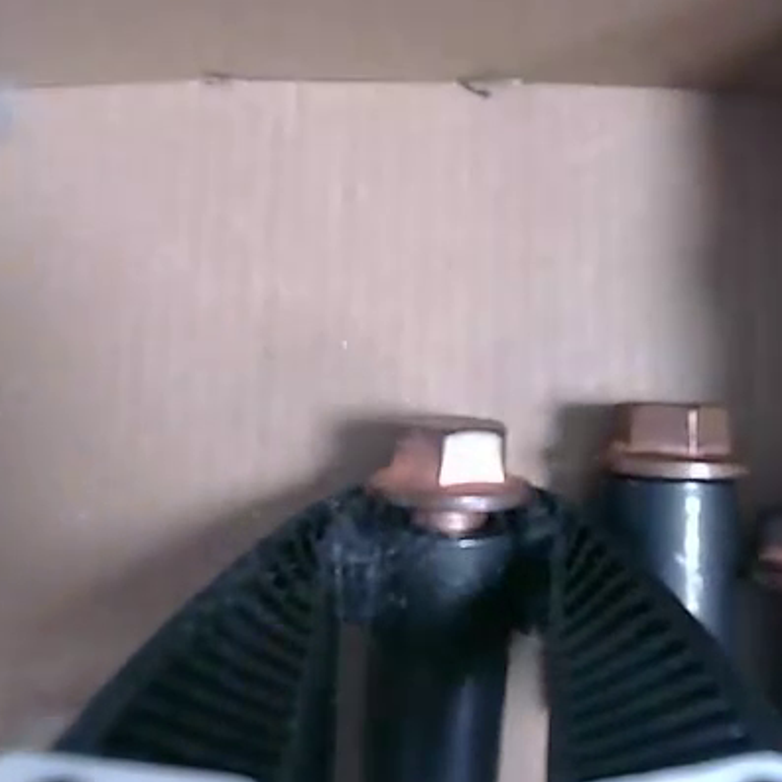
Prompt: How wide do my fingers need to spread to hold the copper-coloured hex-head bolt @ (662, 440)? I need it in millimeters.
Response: About 10 millimeters.

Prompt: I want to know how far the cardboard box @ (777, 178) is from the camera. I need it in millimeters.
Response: About 133 millimeters.

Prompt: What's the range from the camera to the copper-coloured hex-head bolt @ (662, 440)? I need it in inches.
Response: About 4.6 inches.

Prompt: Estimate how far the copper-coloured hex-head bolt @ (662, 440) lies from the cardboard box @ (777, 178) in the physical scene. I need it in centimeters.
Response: About 4.6 centimeters.

